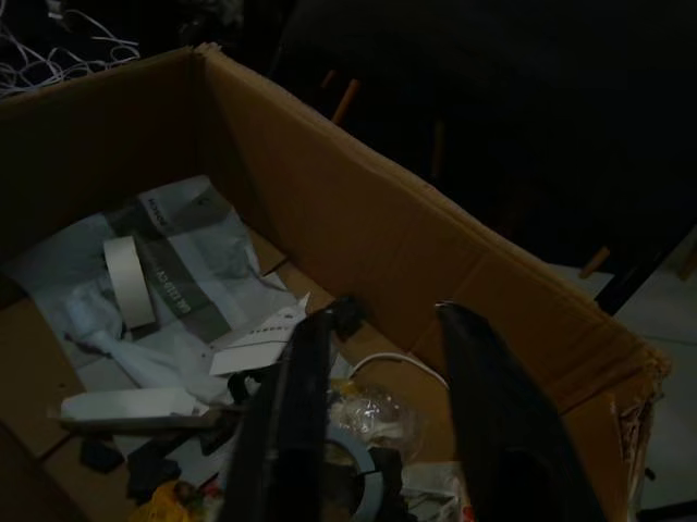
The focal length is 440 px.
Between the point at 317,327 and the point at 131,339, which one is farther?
the point at 131,339

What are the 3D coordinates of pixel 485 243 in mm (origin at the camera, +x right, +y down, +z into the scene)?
(81, -7, 262)

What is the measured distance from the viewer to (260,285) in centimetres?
33.3

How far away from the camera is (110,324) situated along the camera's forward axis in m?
0.277

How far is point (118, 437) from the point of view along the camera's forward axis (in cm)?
24.7

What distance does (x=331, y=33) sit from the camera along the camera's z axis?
44.2 cm

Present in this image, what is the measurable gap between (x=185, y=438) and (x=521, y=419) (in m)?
0.227

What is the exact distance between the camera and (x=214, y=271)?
1.059ft

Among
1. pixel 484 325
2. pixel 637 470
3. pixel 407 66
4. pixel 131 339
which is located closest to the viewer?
pixel 484 325

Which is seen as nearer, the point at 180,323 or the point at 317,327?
the point at 317,327

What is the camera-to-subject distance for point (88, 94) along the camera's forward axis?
0.273 m

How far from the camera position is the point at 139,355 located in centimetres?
26.9

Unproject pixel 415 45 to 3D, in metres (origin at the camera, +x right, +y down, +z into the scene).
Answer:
(0.064, -0.201, 0.422)

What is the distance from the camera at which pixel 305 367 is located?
8.1cm

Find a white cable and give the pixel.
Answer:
(392,356)

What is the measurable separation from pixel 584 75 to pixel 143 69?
352 millimetres

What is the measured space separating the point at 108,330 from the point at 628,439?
296mm
